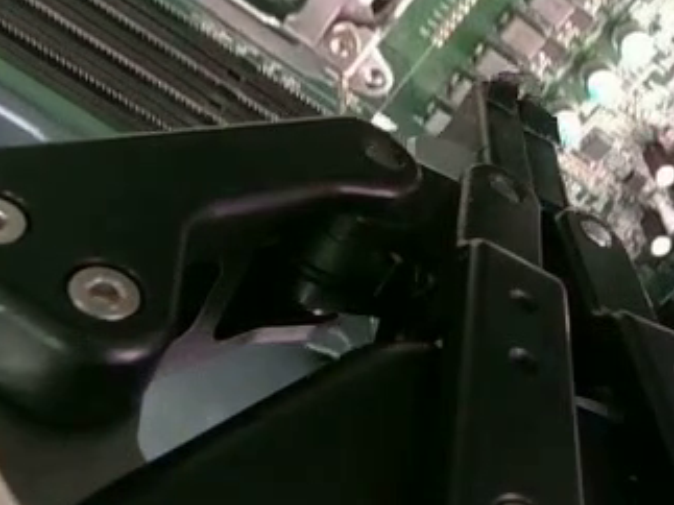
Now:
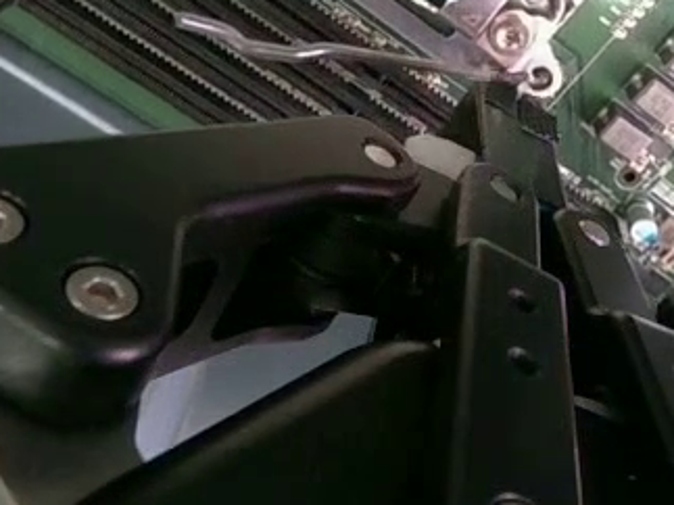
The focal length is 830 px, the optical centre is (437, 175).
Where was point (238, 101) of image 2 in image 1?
[131, 101]
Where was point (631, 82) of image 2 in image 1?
[450, 82]
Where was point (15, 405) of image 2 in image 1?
on the gripper
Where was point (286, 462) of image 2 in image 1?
on the gripper
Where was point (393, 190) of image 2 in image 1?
on the gripper
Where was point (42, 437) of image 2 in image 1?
on the gripper
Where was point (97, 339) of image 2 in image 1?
on the gripper
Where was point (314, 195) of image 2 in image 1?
on the gripper
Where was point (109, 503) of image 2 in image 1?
on the gripper
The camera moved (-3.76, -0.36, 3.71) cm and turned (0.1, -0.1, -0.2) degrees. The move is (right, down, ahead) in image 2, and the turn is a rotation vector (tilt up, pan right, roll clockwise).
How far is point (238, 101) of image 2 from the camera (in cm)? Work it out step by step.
Same point in image 1: (131, 101)
Lens distortion: small
With the camera's turn undone = (131, 101) rotated by (-0.1, 0.1, 0.2) degrees = (133, 101)
Disparity in x = 133 - 238 = -105 px
Pixels from centre = 133 - 437 = -304 px
Depth = (focal length * move right - pixels from centre * move ahead) / disparity = (830 * (-3.76) - (-304) * 3.71) / (-105) = (-3120.8 - (-1127.84)) / (-105) = -1992.96 / (-105) = 19.0 cm
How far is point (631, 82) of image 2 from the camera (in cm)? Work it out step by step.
Same point in image 1: (450, 82)
Lens distortion: small
With the camera's turn undone = (450, 82) rotated by (-0.1, 0.1, 0.2) degrees = (452, 84)
Disparity in x = 452 - 631 = -179 px
Pixels from centre = 452 - 437 = 15 px
Depth = (focal length * move right - pixels from centre * move ahead) / disparity = (830 * (-3.76) - 15 * 3.71) / (-179) = (-3120.8 - 55.65) / (-179) = -3176.45 / (-179) = 17.7 cm
